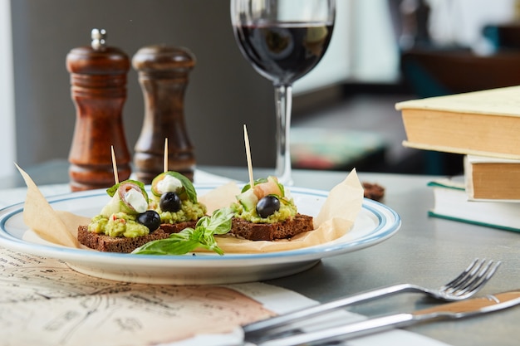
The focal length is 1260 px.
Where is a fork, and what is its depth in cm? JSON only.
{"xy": [442, 293], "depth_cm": 83.6}
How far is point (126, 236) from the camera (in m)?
0.899
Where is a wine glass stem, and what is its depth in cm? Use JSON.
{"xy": [283, 132], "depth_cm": 119.1}
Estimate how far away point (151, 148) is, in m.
1.268
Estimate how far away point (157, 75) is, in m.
1.270
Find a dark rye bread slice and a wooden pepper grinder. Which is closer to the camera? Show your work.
Dark rye bread slice: pixel (115, 241), depth ≈ 89.4 cm
Wooden pepper grinder: pixel (98, 114), depth ≈ 124.5 cm
Compare the depths: 89.4 < 124.5
Closer: dark rye bread slice
